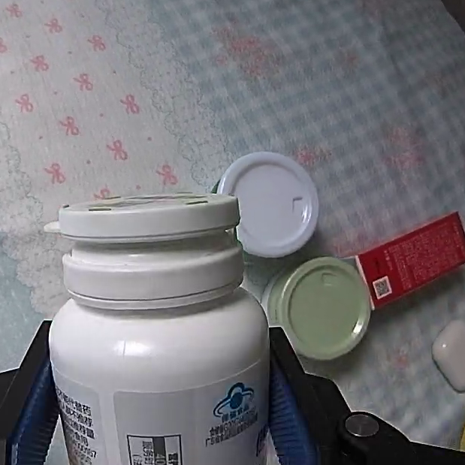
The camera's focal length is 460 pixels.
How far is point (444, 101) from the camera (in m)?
0.372
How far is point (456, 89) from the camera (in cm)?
37.9
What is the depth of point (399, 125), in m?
0.360
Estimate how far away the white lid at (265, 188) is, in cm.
29.2
